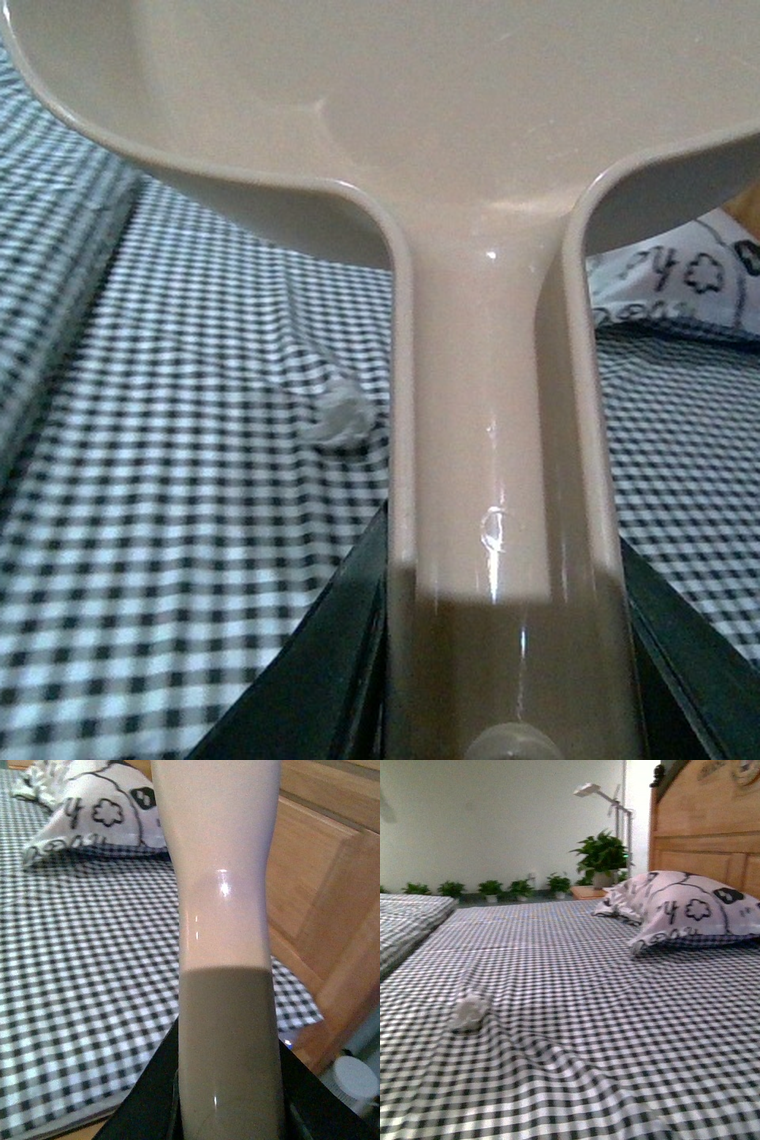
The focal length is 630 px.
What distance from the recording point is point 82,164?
2.679ft

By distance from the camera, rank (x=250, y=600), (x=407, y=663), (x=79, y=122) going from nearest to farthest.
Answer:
(x=407, y=663)
(x=79, y=122)
(x=250, y=600)

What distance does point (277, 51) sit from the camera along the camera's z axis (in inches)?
7.39

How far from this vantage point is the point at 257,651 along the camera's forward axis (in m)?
0.394

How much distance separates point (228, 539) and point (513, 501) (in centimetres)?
39.2

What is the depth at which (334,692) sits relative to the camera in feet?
0.211

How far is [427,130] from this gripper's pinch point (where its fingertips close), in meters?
0.116

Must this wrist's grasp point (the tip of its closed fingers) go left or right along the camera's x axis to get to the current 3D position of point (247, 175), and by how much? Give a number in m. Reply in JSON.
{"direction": "left", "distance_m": 0.038}

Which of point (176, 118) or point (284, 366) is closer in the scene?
point (176, 118)

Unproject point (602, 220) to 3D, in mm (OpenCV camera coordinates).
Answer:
(37, -26, 102)

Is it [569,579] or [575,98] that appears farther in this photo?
[575,98]

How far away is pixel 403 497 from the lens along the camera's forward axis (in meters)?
0.081

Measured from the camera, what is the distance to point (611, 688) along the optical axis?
0.072 meters

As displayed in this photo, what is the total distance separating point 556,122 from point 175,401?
0.463 m

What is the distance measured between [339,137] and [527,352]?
10.3 centimetres

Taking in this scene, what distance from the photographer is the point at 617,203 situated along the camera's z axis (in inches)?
3.92

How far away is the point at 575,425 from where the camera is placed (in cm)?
8.4

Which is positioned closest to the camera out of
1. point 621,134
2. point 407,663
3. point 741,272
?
point 407,663

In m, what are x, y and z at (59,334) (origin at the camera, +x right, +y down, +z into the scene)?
(-0.274, -0.038, 0.563)

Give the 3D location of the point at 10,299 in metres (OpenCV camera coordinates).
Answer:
(-0.309, -0.067, 0.553)

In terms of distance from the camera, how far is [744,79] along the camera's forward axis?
0.527 feet

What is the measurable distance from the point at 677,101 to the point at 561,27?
1.53 inches

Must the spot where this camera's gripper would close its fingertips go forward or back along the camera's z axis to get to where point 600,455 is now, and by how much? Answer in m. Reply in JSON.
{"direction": "back", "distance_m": 0.020}

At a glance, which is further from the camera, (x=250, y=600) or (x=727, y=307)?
(x=727, y=307)

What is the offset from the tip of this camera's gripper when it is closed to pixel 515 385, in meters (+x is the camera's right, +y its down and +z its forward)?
(0.006, -0.022, 0.004)

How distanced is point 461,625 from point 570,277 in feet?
0.171
